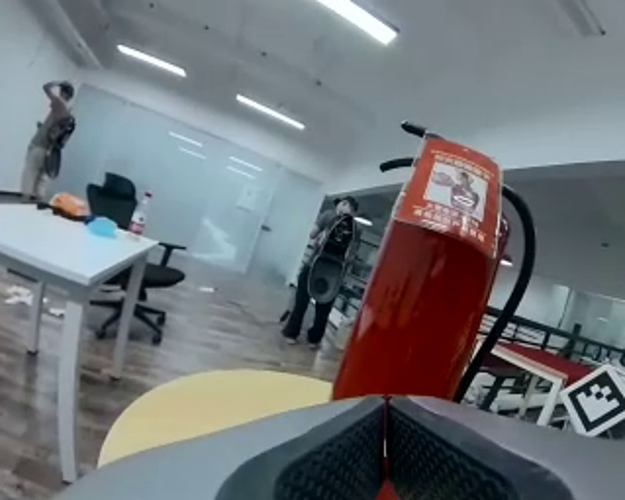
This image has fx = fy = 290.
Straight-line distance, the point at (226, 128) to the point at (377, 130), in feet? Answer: 9.9 feet
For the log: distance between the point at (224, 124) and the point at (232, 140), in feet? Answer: 1.2 feet
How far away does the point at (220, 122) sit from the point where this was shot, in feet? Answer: 19.0 feet
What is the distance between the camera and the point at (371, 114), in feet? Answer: 17.6 feet
